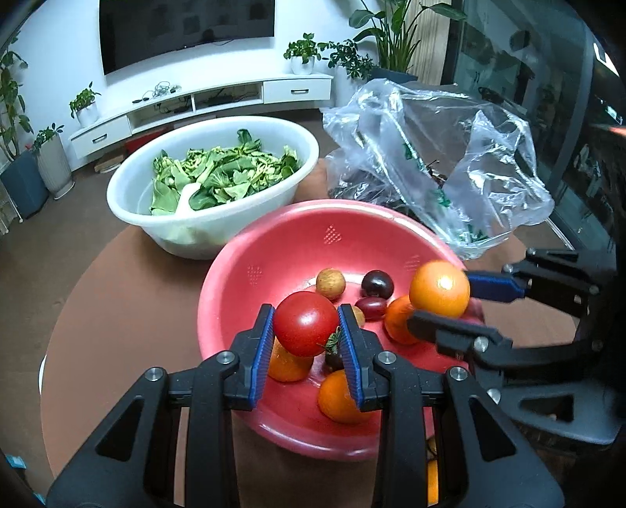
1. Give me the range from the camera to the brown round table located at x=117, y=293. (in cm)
19.7 cm.
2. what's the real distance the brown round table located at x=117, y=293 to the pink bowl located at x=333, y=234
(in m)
0.234 m.
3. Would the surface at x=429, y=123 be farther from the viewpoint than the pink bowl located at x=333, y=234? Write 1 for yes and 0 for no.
1
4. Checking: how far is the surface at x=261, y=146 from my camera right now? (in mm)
309 mm.
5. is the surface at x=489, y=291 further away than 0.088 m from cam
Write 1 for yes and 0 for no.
1
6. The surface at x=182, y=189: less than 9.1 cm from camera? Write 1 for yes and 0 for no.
0
